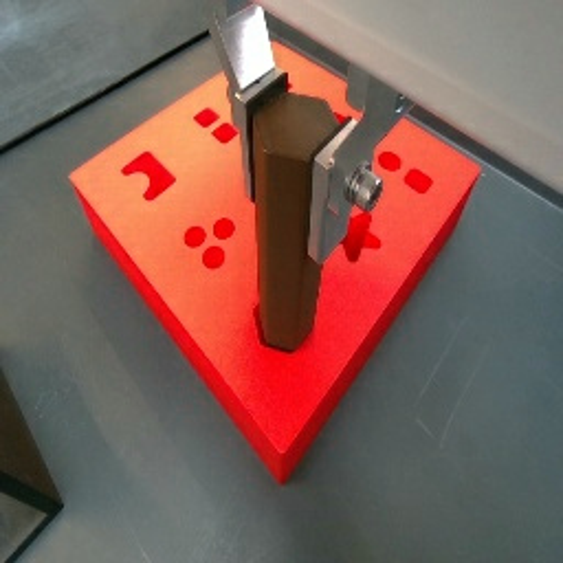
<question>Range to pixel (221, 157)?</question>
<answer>Pixel (221, 157) is at a depth of 0.272 m.</answer>
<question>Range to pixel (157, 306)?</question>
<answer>Pixel (157, 306) is at a depth of 0.238 m.</answer>
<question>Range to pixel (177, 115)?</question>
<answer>Pixel (177, 115) is at a depth of 0.297 m.</answer>
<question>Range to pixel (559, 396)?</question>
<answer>Pixel (559, 396) is at a depth of 0.233 m.</answer>
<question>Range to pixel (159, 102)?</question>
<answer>Pixel (159, 102) is at a depth of 0.394 m.</answer>
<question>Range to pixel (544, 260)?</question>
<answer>Pixel (544, 260) is at a depth of 0.287 m.</answer>
